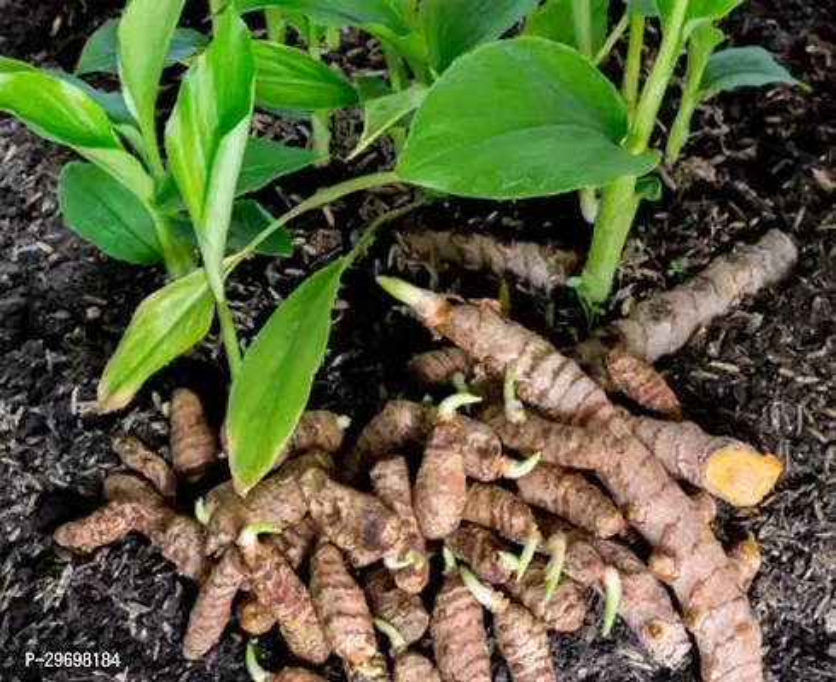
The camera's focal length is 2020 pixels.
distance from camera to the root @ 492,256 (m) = 0.893
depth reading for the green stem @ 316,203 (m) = 0.836
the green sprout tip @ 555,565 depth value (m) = 0.768
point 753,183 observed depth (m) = 0.943
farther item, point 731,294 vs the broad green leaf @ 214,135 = point 731,294
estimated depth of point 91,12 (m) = 1.009
